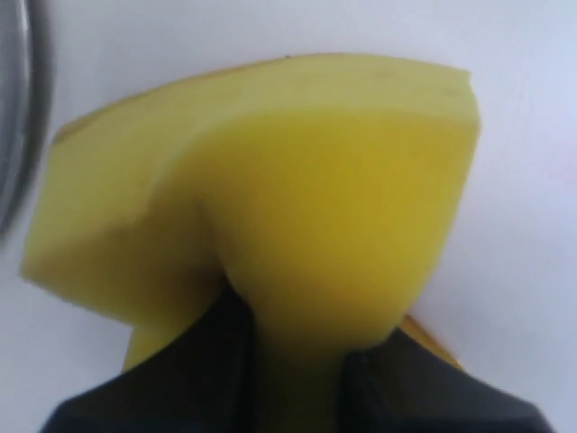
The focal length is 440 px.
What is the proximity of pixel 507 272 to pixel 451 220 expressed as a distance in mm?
21

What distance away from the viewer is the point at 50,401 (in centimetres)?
17.8

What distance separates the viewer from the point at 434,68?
0.369 feet

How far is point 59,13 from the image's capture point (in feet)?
0.43

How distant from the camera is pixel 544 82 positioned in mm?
108

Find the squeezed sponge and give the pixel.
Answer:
(297, 198)

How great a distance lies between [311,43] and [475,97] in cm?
4.4

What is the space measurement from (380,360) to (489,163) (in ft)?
0.21

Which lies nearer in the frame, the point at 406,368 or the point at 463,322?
the point at 406,368

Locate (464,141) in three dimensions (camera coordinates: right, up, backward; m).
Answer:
(0.046, 0.015, -0.115)

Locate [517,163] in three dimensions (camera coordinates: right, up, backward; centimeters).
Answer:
(5.9, 0.9, -11.4)

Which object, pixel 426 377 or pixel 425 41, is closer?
pixel 426 377

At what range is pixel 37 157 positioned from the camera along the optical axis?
14.8 centimetres

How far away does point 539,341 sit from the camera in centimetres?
12.6

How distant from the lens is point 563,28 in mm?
103

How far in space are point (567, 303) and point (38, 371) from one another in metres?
0.18

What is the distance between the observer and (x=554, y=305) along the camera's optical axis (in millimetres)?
122
